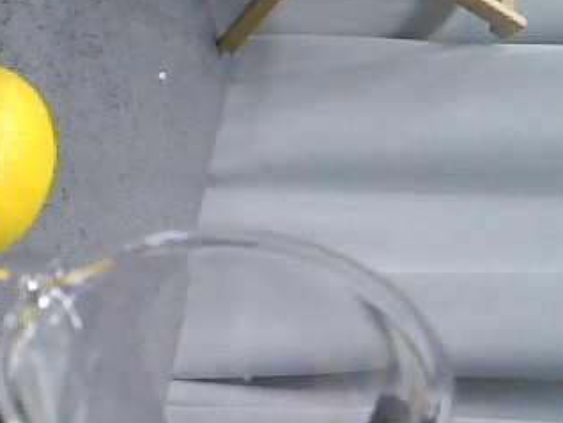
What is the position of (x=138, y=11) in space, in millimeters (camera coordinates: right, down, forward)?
(-106, -149, 643)

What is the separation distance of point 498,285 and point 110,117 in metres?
0.317

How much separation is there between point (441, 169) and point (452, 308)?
15.3 centimetres

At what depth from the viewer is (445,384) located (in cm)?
9.7

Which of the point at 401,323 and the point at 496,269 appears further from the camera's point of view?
the point at 496,269

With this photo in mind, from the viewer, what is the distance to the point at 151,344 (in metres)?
0.115

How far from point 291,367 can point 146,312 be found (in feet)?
0.072

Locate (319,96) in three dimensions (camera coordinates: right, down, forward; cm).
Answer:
(3.5, -10.8, 81.8)

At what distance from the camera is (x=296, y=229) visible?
763 millimetres

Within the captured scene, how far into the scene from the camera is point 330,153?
31.17 inches

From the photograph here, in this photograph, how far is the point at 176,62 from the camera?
721mm

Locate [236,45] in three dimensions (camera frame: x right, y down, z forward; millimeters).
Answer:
(-43, -158, 823)

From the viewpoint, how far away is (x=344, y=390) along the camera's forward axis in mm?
115

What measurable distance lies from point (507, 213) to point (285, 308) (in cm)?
67.1

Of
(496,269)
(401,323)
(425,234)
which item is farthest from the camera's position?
(425,234)

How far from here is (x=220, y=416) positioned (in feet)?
0.412

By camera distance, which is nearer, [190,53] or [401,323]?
[401,323]

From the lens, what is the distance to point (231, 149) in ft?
2.685

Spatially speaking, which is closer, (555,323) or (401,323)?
(401,323)

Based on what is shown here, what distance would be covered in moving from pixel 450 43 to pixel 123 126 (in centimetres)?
34.8

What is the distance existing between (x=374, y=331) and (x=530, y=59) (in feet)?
2.344

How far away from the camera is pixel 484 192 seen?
772 mm

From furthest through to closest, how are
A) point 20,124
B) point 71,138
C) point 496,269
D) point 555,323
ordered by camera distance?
1. point 496,269
2. point 555,323
3. point 71,138
4. point 20,124
